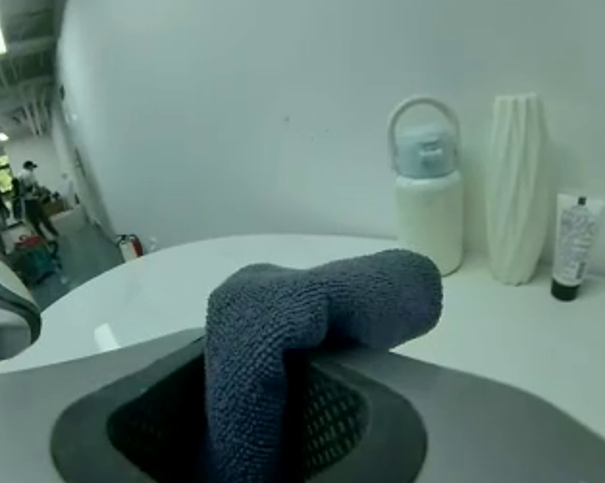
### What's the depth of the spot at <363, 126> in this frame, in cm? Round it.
43 cm

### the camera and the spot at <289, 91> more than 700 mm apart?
No

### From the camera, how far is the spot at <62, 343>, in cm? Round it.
35 cm

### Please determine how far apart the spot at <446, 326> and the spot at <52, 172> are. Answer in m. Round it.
4.68 m

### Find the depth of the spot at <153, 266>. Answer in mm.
553 mm

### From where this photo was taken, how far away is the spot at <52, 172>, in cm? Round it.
310 cm

